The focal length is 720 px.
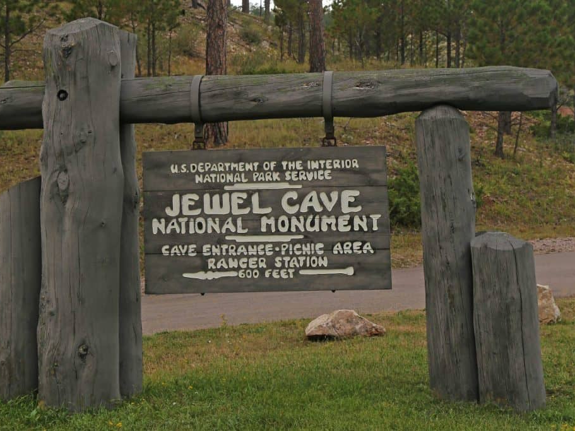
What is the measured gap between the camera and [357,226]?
15.9 ft

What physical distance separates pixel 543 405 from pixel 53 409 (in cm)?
315

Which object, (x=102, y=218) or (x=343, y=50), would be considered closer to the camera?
(x=102, y=218)

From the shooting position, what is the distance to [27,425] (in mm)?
4496

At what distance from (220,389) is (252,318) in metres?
4.04

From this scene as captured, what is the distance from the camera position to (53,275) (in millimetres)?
4678

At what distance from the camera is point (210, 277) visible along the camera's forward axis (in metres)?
4.94

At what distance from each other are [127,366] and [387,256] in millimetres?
1977

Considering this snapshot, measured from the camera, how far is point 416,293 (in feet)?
34.4

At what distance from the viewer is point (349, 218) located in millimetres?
4857

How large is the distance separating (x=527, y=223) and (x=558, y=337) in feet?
34.7

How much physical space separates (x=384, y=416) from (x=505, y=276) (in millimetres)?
1172

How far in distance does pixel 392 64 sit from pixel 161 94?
87.6 feet

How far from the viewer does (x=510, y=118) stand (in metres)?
23.3

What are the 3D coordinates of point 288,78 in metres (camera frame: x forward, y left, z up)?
(4.89, 0.00, 0.93)

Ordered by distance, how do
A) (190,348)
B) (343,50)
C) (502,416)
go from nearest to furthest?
(502,416) < (190,348) < (343,50)

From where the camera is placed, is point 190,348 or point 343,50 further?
point 343,50

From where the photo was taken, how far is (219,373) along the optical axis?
575cm

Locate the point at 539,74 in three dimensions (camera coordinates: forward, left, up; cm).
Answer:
(469, -163, 91)

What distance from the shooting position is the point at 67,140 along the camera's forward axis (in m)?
4.68

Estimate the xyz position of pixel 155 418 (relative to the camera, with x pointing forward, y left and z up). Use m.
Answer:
(4.56, 0.84, -1.29)

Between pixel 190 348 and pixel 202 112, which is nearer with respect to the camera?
pixel 202 112

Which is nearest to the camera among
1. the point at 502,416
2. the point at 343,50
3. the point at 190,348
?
the point at 502,416
